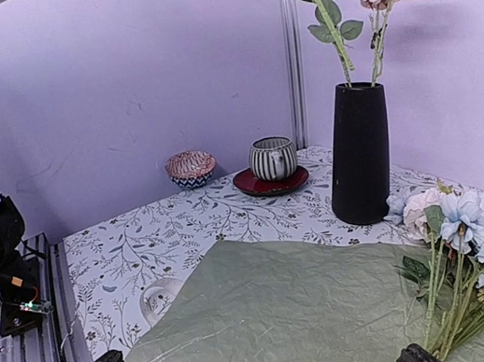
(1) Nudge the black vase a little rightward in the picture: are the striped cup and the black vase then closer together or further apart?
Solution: further apart
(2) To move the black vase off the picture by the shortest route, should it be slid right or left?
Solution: right
